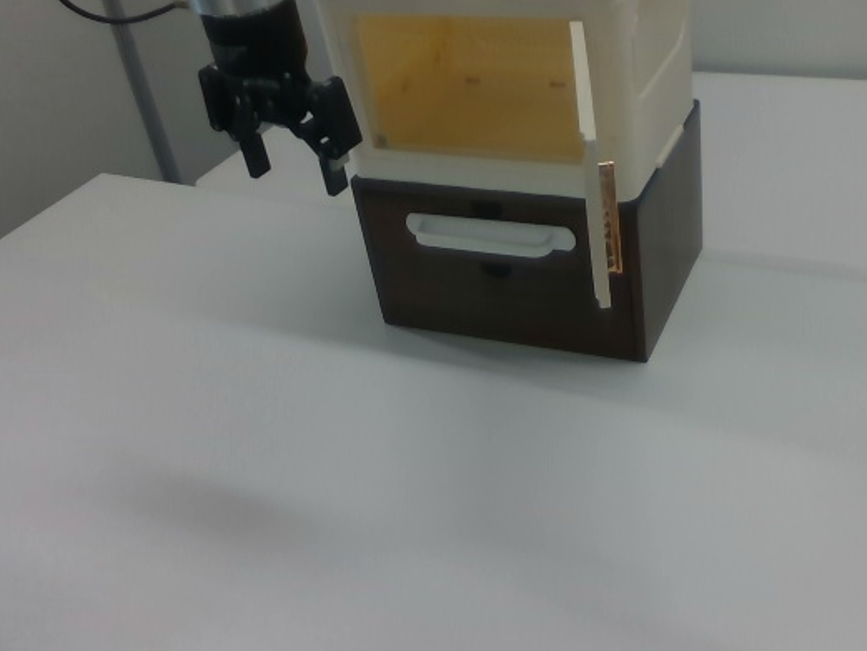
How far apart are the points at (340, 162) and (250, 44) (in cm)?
12.4
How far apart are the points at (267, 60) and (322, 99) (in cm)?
5.1
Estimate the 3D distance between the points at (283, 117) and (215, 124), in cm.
9.6
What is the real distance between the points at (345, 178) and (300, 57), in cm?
10.9
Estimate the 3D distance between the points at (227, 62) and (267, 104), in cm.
4.8
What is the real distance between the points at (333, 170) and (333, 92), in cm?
7.2
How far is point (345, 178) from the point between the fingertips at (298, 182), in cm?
5.7
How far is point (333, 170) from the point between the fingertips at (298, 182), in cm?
5.9
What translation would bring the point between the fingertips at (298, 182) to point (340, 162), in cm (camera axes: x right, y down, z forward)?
4.4, -1.3, -4.1
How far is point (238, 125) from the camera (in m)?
0.872
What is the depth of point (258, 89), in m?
0.840
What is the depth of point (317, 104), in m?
0.811
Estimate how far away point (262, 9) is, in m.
0.782
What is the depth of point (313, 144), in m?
0.841
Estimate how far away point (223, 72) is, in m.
0.812
